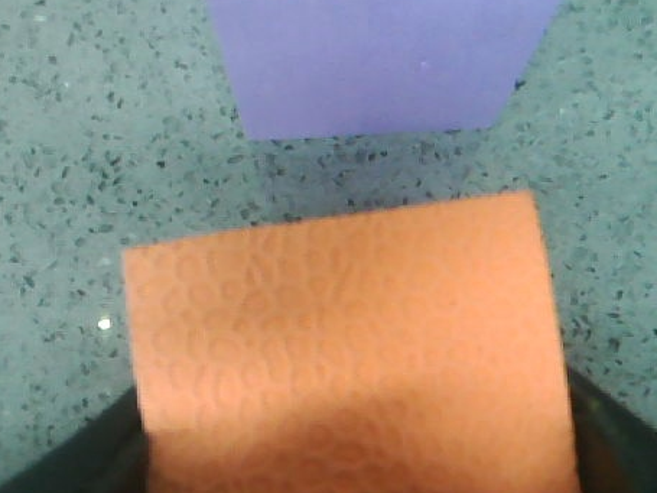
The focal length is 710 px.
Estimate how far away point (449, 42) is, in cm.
13.1
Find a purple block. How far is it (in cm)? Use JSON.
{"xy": [351, 35], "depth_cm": 12.6}
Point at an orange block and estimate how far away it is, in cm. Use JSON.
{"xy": [351, 376], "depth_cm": 9.6}
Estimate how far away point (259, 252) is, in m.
0.099
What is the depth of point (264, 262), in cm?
9.8
